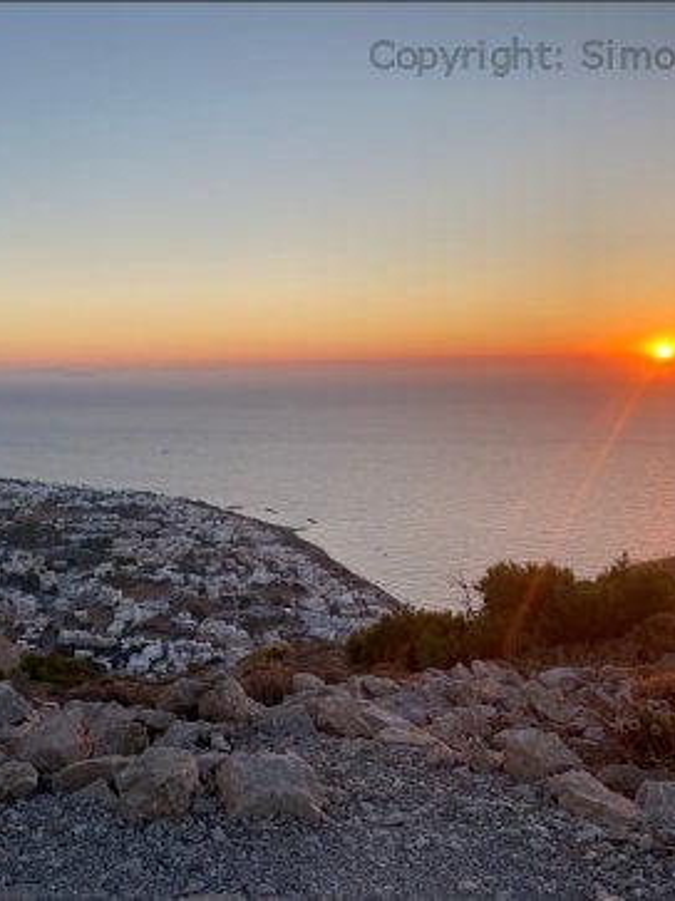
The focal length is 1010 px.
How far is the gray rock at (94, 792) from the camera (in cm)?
637.7
